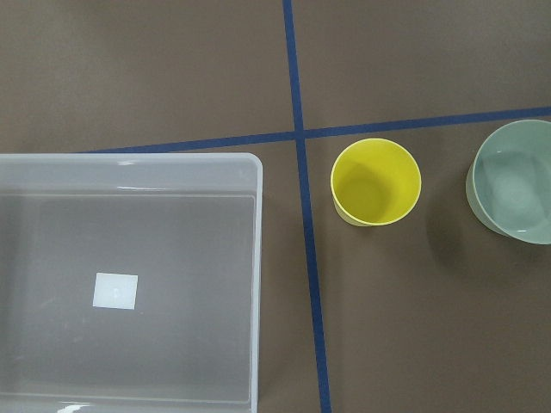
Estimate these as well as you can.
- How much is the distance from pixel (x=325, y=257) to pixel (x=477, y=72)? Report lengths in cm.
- Straight line: 26.3 centimeters.
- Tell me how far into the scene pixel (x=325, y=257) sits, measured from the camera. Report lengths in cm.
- 41.3 centimeters from the camera.
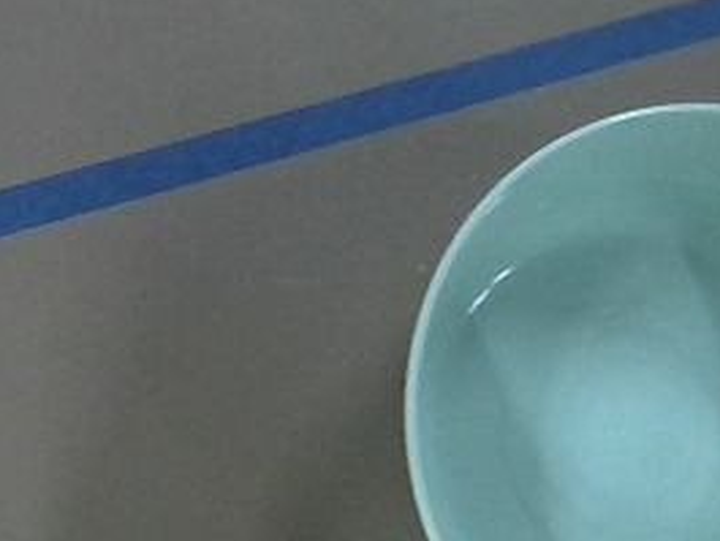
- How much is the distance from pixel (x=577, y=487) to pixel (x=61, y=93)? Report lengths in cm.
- Straight line: 13.7 centimeters.
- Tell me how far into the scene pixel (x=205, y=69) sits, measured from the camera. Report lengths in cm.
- 27.2 centimeters from the camera.
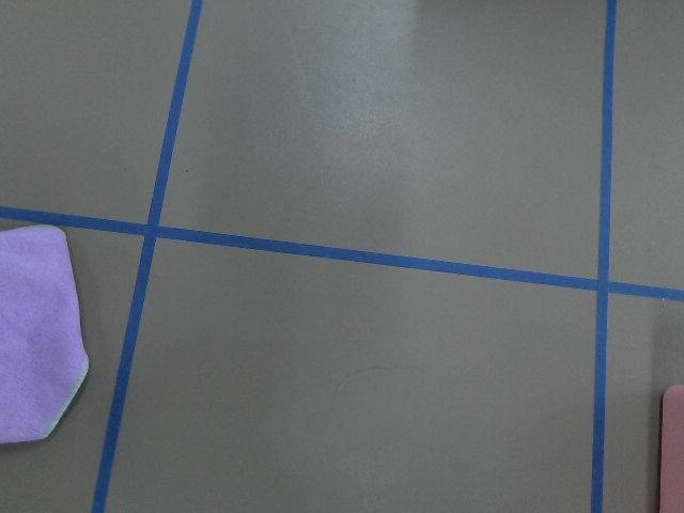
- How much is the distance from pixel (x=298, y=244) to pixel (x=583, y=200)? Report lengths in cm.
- Straight line: 26.4 centimeters.
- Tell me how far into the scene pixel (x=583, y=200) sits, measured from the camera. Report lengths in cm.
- 45.5 centimeters from the camera.
